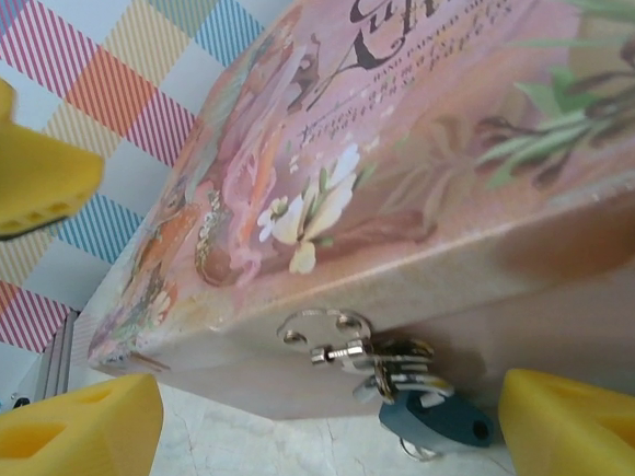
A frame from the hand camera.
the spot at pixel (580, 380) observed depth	10 centimetres
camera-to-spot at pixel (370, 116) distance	10 centimetres
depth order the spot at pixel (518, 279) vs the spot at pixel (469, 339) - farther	the spot at pixel (469, 339)
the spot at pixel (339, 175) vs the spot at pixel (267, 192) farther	the spot at pixel (267, 192)
